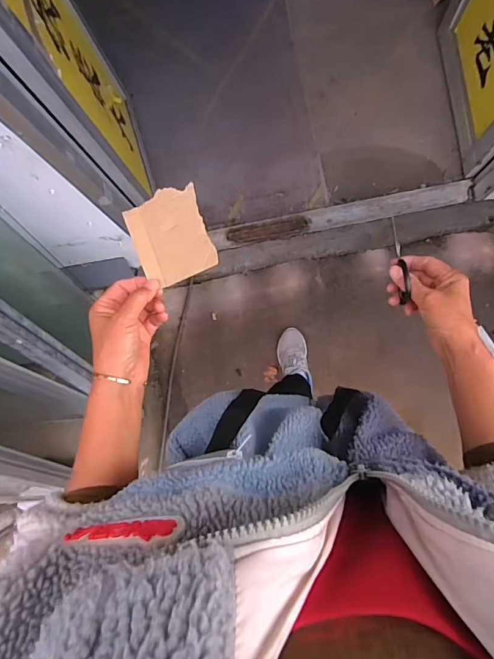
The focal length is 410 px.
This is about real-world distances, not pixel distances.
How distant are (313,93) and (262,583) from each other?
1.739 metres

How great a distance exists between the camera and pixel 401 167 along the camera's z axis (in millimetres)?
1522

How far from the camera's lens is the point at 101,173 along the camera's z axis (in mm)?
975

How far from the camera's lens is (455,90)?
146.0cm

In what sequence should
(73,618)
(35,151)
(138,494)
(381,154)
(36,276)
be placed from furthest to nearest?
(381,154) → (36,276) → (35,151) → (138,494) → (73,618)

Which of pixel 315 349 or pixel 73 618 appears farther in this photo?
pixel 315 349

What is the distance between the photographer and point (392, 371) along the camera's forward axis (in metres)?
1.462

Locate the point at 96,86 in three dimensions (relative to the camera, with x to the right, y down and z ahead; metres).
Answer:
(-0.415, -0.673, 1.148)

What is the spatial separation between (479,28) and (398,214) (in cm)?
57.4

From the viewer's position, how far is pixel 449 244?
4.859ft

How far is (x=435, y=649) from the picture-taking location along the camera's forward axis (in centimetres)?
17.4

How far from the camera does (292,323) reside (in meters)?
1.517

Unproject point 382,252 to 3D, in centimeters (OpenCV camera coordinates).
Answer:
(49.1, -28.0, 149.4)

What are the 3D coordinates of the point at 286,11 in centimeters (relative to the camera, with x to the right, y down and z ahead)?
(15.3, -123.4, 160.7)

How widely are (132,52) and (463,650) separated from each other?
198.5 cm

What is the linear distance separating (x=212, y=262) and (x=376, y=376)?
114.9cm

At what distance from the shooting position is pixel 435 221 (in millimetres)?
1499

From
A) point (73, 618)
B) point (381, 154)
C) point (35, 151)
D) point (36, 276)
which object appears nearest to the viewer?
point (73, 618)

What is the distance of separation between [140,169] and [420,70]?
3.479 feet

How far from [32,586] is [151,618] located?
110mm

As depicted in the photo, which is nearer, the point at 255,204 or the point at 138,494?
the point at 138,494

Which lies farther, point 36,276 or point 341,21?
point 341,21

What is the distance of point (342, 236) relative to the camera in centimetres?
150.1
